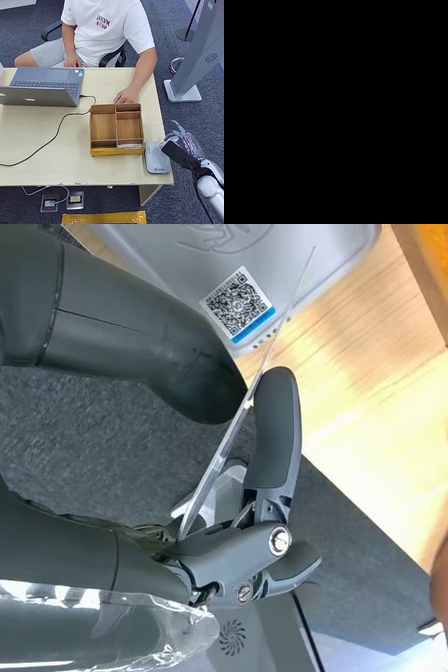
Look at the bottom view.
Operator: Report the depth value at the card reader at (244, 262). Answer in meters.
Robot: 0.164 m
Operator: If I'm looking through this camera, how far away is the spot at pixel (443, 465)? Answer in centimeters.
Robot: 34.4 cm
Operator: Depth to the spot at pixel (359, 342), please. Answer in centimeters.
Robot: 24.6 cm
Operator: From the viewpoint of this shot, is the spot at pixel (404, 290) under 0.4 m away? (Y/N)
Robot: Y
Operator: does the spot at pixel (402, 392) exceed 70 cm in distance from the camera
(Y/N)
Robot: N
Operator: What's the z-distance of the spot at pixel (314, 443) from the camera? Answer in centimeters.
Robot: 29.5 cm
